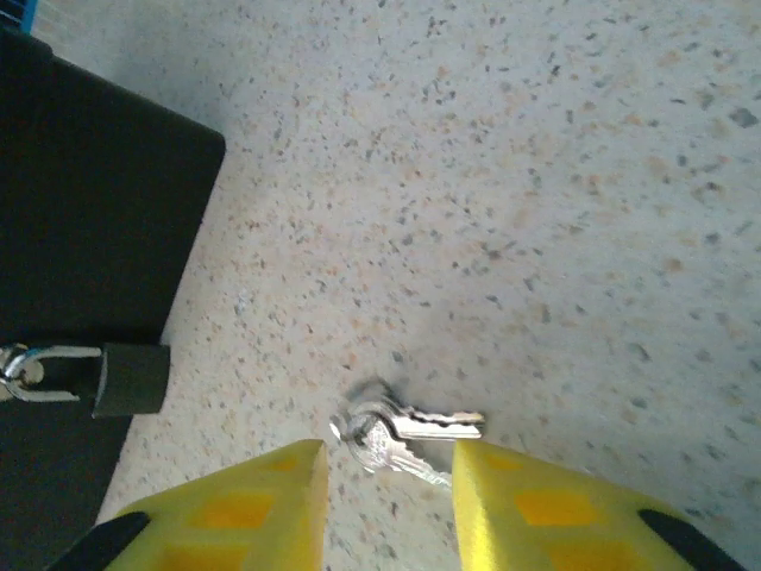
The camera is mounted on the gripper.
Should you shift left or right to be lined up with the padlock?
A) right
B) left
B)
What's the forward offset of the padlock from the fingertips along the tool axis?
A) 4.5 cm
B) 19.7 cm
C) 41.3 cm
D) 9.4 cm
D)
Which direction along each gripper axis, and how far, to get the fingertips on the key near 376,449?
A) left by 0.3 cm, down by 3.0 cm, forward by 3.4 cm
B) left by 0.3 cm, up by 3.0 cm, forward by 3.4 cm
A)
